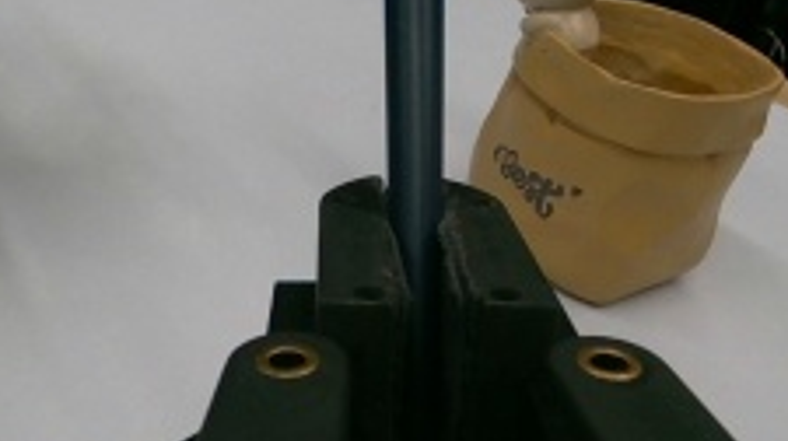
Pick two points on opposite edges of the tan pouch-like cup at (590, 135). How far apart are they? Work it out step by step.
True size ≈ 7.4 cm
Edge pixels: (500, 95), (723, 196)
Size in pixels = √((723 − 500)² + (196 − 95)²) = 245 px
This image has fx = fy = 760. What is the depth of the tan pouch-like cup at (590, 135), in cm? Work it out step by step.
Depth = focal length × true size ÷ size in pixels = 760 × 7.4 ÷ 245 = 23.0 cm
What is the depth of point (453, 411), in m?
0.08
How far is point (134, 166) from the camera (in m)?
0.29
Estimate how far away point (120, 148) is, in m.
0.29
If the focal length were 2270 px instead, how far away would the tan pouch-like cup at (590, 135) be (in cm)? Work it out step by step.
Depth = focal length × true size ÷ size in pixels = 2270 × 7.4 ÷ 245 = 68.6 cm
